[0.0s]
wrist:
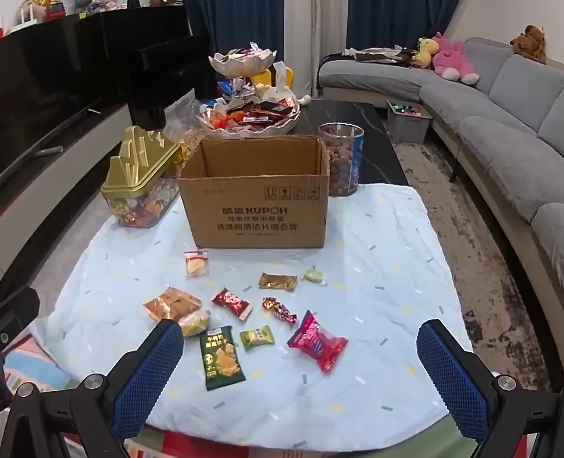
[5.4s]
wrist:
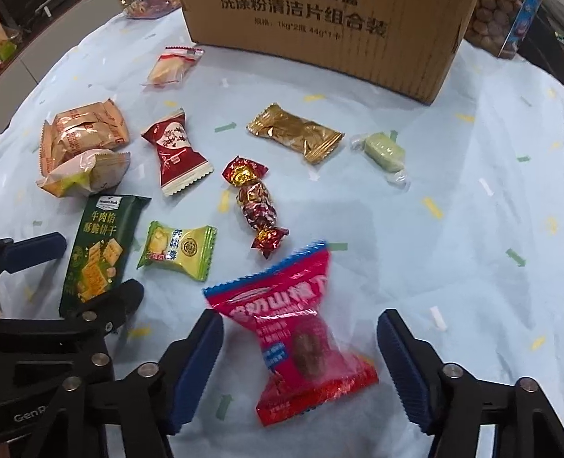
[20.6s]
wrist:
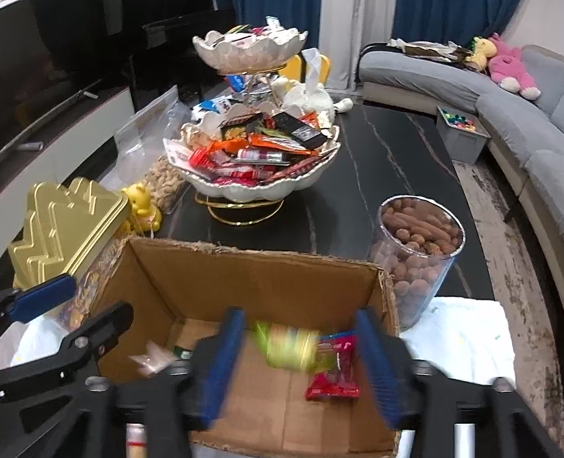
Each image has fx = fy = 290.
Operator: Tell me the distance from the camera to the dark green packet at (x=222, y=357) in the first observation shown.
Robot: 0.348 metres
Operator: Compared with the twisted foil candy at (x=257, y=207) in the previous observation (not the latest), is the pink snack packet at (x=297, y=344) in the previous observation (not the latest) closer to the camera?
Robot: yes
